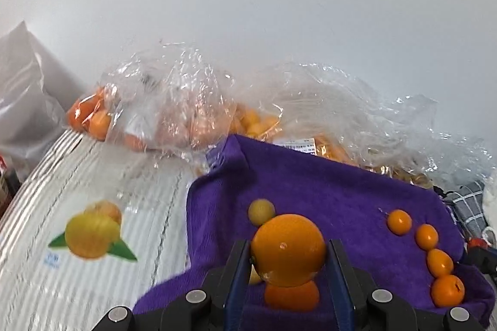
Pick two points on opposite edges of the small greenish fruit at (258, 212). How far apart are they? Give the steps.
Real span ≈ 2.6 cm
Opposite edges: (249, 219), (272, 203)
Span in pixels = √((272 - 249)² + (219 - 203)²) = 28 px
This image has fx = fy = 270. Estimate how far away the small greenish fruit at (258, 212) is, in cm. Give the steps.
Depth = focal length · real span / span in pixels = 270 · 2.6 / 28 = 25.1 cm
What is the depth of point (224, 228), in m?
0.22
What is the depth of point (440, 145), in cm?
37.0
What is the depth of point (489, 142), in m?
0.50
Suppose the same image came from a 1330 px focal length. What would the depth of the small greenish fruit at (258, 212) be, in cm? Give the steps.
Depth = focal length · real span / span in pixels = 1330 · 2.6 / 28 = 123.5 cm
